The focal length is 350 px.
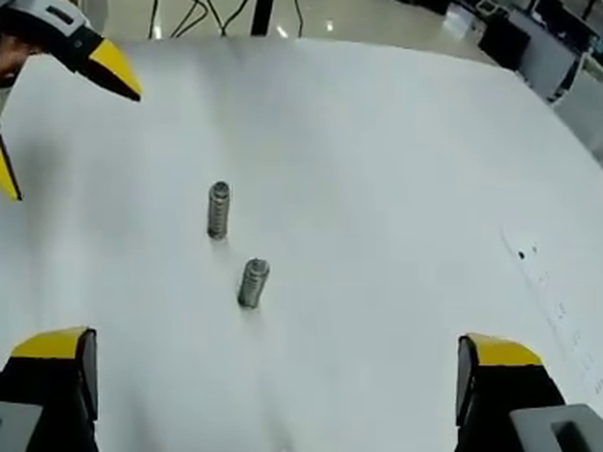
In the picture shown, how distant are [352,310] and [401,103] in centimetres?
35.6

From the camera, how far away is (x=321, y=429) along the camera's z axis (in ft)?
0.701

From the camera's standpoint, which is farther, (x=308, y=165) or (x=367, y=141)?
(x=367, y=141)

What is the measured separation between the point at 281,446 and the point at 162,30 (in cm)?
240.2

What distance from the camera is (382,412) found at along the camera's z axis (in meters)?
0.230

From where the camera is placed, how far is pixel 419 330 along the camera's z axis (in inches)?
10.97

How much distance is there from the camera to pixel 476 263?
1.118 feet

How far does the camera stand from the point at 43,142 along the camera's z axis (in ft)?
0.945

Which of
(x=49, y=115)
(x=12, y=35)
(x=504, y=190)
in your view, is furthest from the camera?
(x=504, y=190)

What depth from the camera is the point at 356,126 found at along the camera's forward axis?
1.404 ft

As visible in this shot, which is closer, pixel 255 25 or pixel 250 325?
pixel 250 325

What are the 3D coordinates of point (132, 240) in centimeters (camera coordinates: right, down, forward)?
(-13.7, 1.5, 26.0)

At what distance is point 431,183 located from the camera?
0.398 meters

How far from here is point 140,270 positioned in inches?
9.77

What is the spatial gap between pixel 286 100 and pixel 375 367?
331 mm

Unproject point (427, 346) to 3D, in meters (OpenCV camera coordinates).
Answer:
(0.109, 0.105, 0.271)

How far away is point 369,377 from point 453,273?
145 mm

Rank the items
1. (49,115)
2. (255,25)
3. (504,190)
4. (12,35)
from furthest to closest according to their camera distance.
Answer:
(255,25) > (504,190) > (49,115) > (12,35)

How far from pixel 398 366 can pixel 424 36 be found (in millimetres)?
3754

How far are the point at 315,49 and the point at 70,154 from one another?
42.8cm

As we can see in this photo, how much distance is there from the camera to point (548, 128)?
25.81 inches

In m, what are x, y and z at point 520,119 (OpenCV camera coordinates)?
(0.484, -0.213, 0.619)

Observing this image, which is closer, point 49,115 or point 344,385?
point 344,385
